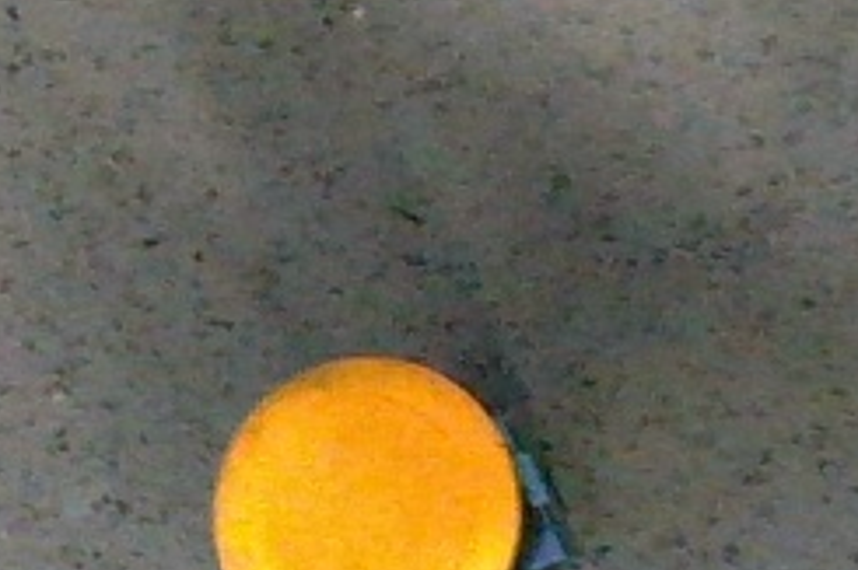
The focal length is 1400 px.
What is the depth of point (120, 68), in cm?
26.6
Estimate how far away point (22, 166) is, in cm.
26.5
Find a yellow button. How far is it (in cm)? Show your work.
Location: (369, 501)
Endpoints: (215, 514), (520, 514)
Size in pixels = 520 − 215 = 305 px
Actual size ≈ 3.7 cm
Distance = focal length × actual size / size in pixels = 1400 × 3.7 / 305 = 17.0 cm
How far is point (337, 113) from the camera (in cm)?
25.7
